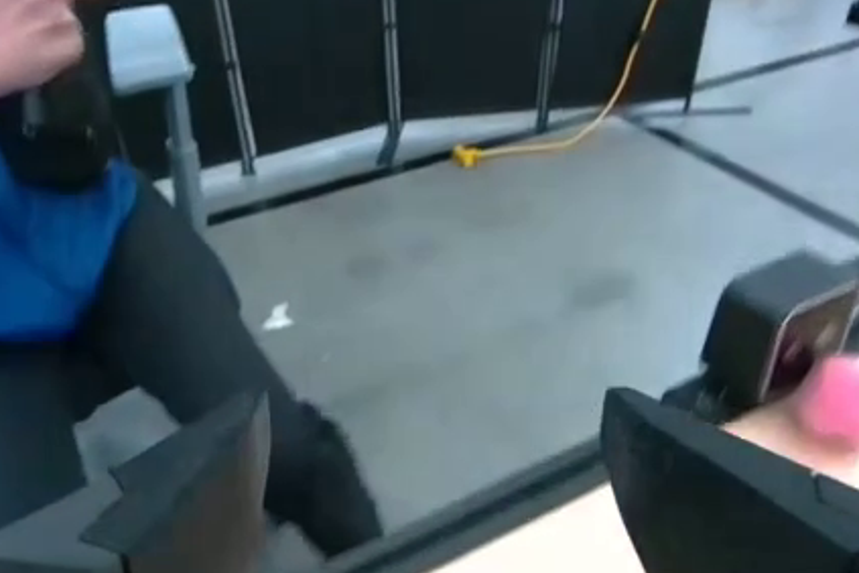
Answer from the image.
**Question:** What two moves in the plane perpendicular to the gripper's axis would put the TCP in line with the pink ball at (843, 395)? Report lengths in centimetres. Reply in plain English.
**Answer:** You'd move 16.1 cm to the right and 5.8 cm down.

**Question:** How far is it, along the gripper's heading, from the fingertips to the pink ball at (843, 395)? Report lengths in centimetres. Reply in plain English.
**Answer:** Roughly 11.4 cm ahead of the tips.

